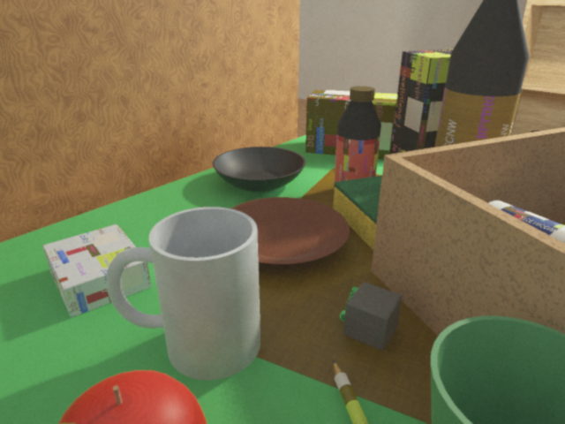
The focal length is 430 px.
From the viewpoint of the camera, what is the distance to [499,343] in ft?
0.787

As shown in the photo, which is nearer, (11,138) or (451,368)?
(451,368)

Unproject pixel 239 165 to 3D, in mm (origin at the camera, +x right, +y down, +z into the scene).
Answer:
(-64, -70, 640)

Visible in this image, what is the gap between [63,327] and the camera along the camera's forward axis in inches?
13.81

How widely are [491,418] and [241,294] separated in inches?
6.64

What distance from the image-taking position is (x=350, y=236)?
48.0 cm

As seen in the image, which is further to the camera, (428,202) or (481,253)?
(428,202)

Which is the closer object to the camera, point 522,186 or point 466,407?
point 466,407

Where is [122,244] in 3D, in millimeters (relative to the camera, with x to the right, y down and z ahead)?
(-153, 31, 408)

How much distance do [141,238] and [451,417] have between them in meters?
0.375

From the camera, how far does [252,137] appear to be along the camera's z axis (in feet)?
2.885

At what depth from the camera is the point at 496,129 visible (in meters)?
0.449

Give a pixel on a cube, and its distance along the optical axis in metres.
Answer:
(372, 315), 0.318 metres

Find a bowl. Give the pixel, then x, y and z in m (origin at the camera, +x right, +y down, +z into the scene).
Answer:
(259,167), at (-0.035, -0.068, 0.647)

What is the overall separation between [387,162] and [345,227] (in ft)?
0.382

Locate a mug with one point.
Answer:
[200, 290]

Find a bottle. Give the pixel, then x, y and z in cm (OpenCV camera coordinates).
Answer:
(357, 137), at (9.2, -9.1, 51.9)

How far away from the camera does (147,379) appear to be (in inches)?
8.61

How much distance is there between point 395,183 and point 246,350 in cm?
18.0

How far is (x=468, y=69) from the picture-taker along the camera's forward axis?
0.433 m

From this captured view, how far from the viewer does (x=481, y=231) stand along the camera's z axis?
28.0 centimetres
